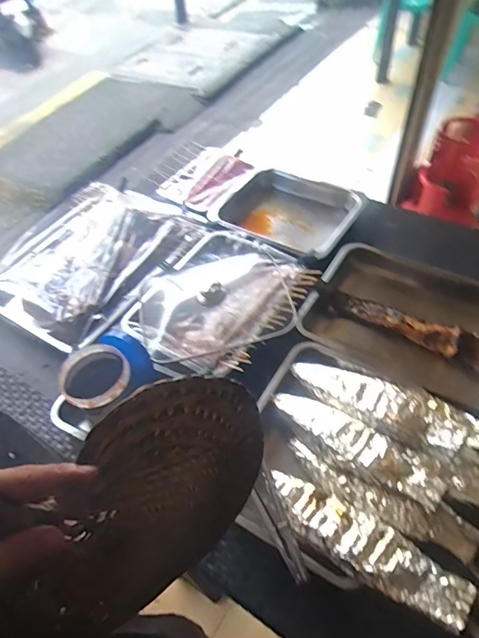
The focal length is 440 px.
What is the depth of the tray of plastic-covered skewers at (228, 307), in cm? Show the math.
Opposite edges: (137, 333), (319, 277)
Actual span ≈ 41.5 cm
Apparent span = √((319 − 137)² + (333 − 277)²) = 190 px
Depth = focal length × actual span / apparent span = 440 × 41.5 / 190 = 96.1 cm
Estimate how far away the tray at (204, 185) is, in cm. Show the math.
Opposite edges: (177, 204), (241, 150)
Actual span ≈ 25.2 cm
Apparent span = √((241 − 177)² + (204 − 150)²) = 84 px
Depth = focal length × actual span / apparent span = 440 × 25.2 / 84 = 132.0 cm
